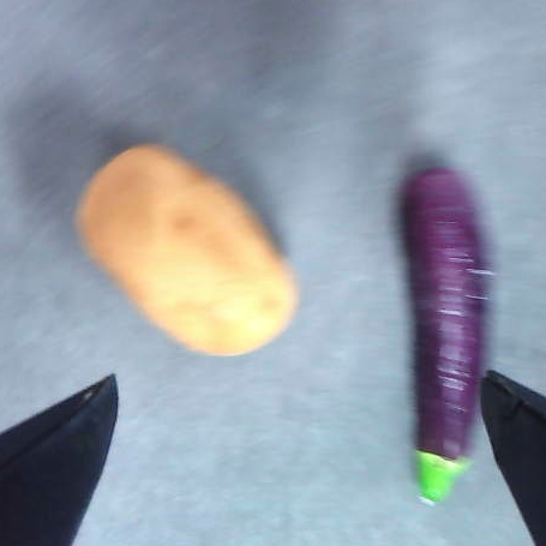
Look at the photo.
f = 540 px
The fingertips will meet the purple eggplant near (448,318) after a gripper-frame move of 71 mm to the right, 37 mm down and 126 mm forward.
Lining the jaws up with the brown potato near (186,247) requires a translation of 41 mm to the left and 15 mm up.
